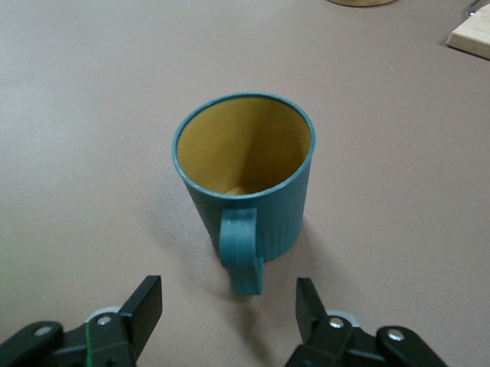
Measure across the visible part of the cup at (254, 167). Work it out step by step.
True size ≈ 11.5 cm
Endpoints: (220, 97), (291, 245)
Size in pixels = √((291 - 220)² + (245 - 97)²) = 164 px
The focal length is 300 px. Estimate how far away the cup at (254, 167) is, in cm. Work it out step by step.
Depth = focal length · true size / size in pixels = 300 · 11.5 / 164 = 21.0 cm
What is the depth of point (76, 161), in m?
0.306
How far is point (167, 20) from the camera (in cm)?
47.7
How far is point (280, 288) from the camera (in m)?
0.212
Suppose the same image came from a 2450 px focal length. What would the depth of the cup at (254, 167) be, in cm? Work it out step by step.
Depth = focal length · true size / size in pixels = 2450 · 11.5 / 164 = 171.8 cm
